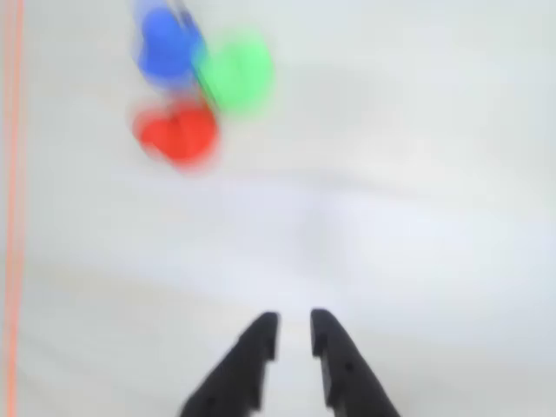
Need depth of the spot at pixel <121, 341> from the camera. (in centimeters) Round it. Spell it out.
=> twenty-seven centimetres
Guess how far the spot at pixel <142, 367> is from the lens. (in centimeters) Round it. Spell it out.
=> twenty-seven centimetres
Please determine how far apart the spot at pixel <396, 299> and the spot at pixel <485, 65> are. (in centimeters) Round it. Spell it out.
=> twenty centimetres
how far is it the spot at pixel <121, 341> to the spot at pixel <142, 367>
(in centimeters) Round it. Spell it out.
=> three centimetres
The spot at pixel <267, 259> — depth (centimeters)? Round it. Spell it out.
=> twenty-six centimetres
